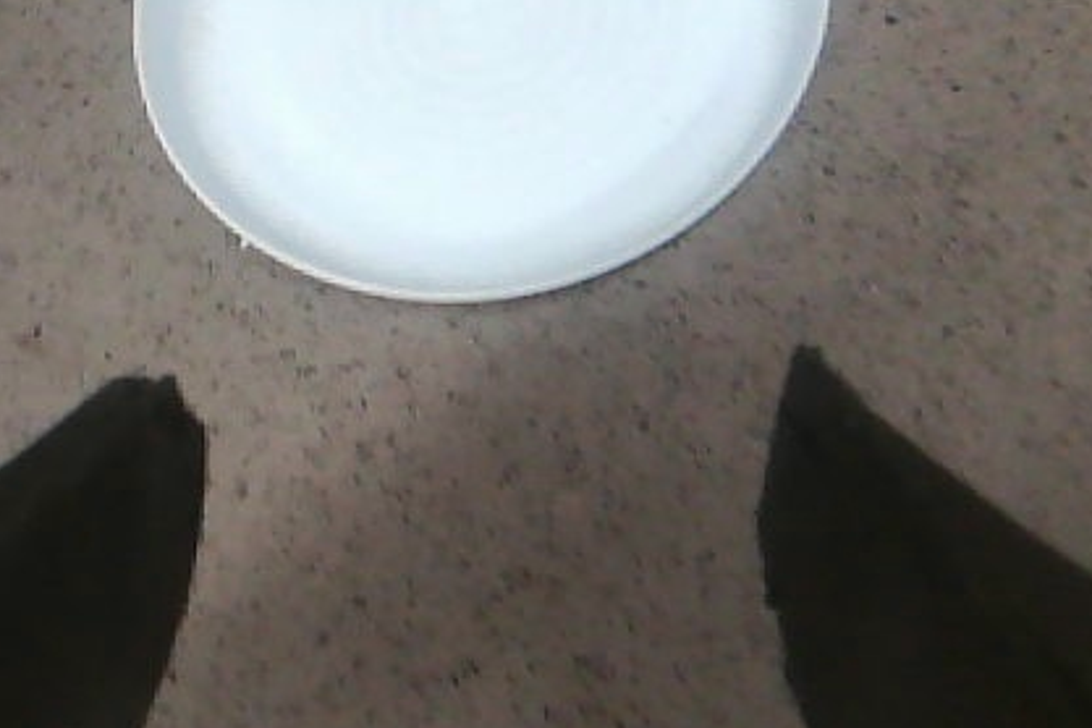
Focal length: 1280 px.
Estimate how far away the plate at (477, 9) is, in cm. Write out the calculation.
True span ≈ 18.2 cm
Opposite edges: (137, 3), (826, 3)
Span in pixels = 826 - 137 = 689 px
Distance from the camera = focal length × true span / span in pixels = 1280 × 18.2 / 689 = 33.8 cm
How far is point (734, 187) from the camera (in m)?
0.303
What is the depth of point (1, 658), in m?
0.081
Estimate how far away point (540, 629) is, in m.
0.288
